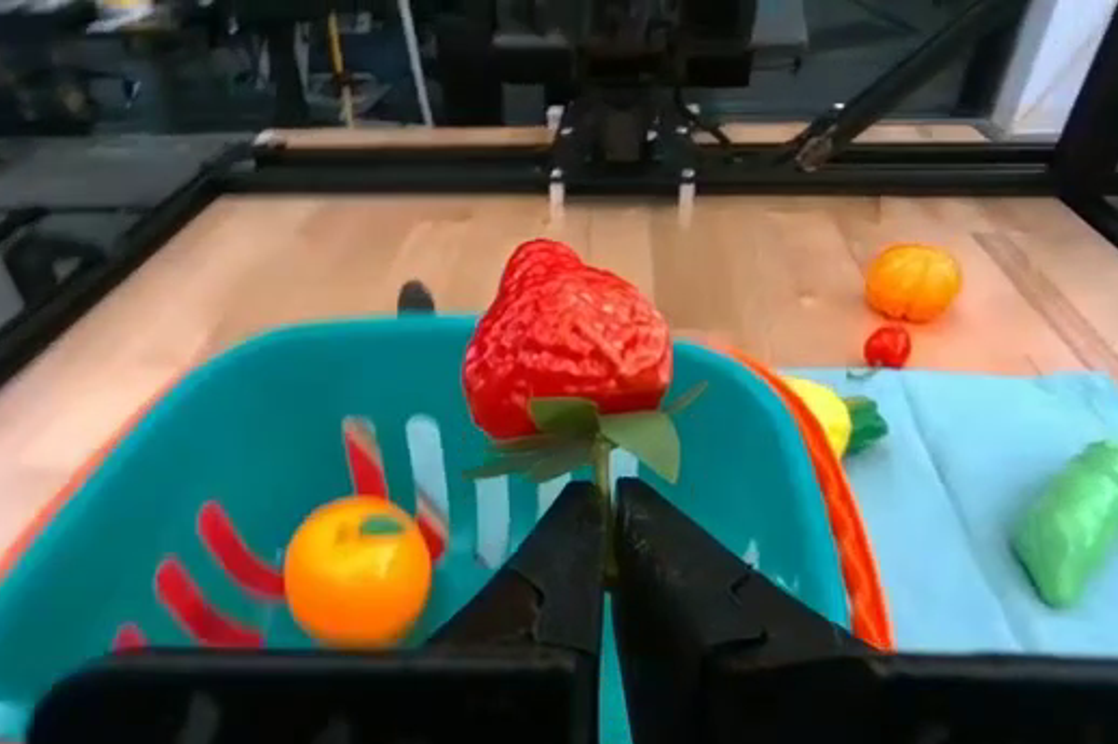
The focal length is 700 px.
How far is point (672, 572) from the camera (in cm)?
7.3
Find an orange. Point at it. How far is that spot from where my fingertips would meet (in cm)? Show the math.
Where the fingertips would meet: at (606, 518), depth: about 11.0 cm
Orange: at (355, 570), depth: about 23.9 cm
Ahead = object depth - fingertip depth = 23.9 - 11.0 = 12.9 cm
Right of the fingertips: about -7.4 cm
Down from the fingertips: about 4.0 cm
Total distance = sqrt(ahead^2 + right^2 + down^2) = sqrt(12.9^2 + (-7.4)^2 + 4.0^2) = 15.4 cm
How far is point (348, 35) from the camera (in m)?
2.418
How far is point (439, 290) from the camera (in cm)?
48.2
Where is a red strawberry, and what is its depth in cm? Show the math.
Location: (570, 337)
Edges: (467, 351), (657, 311)
Apparent size = sqrt((657 - 467)^2 + (351 - 311)^2) = 194 px
True size: about 3.3 cm
Distance = focal length * true size / apparent size = 700 * 3.3 / 194 = 11.9 cm
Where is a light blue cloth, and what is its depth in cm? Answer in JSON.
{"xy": [989, 432], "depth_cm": 34.0}
